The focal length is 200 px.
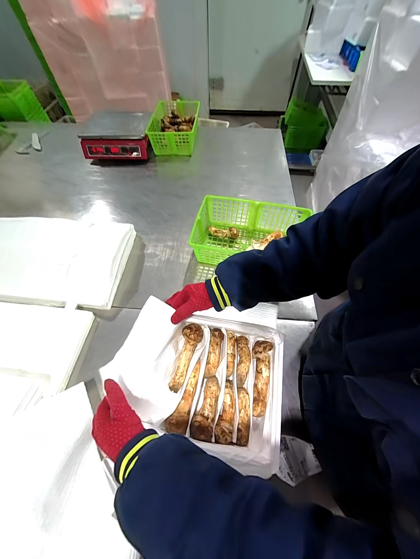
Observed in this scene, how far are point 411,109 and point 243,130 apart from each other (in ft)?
2.52

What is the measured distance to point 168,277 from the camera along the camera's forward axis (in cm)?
63.2

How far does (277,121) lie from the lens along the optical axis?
2.12m

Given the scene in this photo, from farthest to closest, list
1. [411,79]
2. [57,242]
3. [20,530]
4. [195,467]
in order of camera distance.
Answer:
[411,79] → [57,242] → [20,530] → [195,467]

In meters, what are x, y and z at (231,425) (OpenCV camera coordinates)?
(0.039, 0.259, 0.357)

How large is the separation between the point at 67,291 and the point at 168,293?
28.7 centimetres

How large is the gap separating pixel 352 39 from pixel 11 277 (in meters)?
2.15

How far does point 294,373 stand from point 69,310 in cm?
61.8

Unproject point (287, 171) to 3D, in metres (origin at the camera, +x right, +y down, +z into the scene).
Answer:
(0.352, -0.491, 0.917)

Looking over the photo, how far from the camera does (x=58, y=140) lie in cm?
99.6

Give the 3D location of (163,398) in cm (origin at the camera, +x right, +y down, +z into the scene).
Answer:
(-8.8, 22.8, 38.5)

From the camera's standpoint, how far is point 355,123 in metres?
1.07

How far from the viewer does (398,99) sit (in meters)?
0.91

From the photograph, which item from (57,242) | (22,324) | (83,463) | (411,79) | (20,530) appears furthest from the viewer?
(411,79)

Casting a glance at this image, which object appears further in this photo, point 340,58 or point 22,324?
point 340,58

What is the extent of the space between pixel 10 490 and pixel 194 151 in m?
1.13

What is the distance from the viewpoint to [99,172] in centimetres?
90.4

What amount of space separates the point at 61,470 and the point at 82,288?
399 mm

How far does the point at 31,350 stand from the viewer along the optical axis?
51.6 cm

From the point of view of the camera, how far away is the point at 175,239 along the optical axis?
0.71m

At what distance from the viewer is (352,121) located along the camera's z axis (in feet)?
3.59

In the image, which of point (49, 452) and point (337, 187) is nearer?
point (49, 452)

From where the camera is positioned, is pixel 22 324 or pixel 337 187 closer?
pixel 22 324
